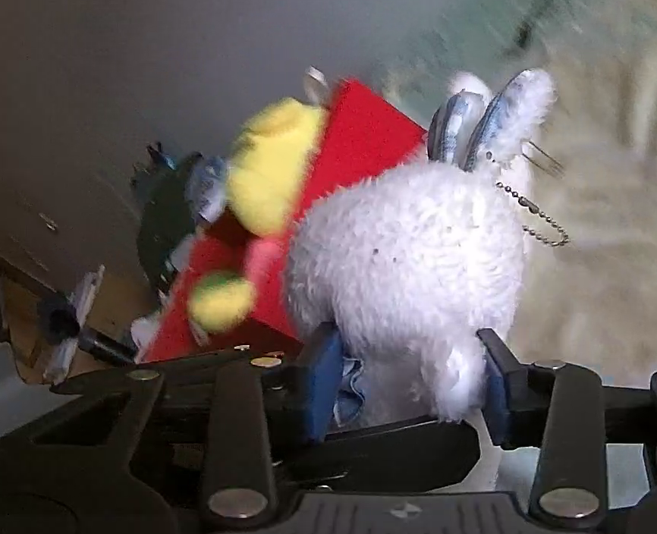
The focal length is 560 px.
How far into the scene is pixel (x=75, y=139), counting from the camera? Approximately 52.4 in
Does pixel (x=88, y=16) fall at a range of less than 84 in from the camera? Yes
How far does the camera sit from pixel (x=491, y=3)? Approximately 22.3 in
How far away from the viewer does pixel (x=255, y=288) sit? Approximately 12.2 in
Judging by depth only, is pixel (x=595, y=32) nearer to the viewer than pixel (x=297, y=383)? No
Estimate depth: pixel (x=100, y=299). Approximately 57.6 in
dist pixel (x=491, y=3) to pixel (x=595, y=32)? Approximately 9.4 in
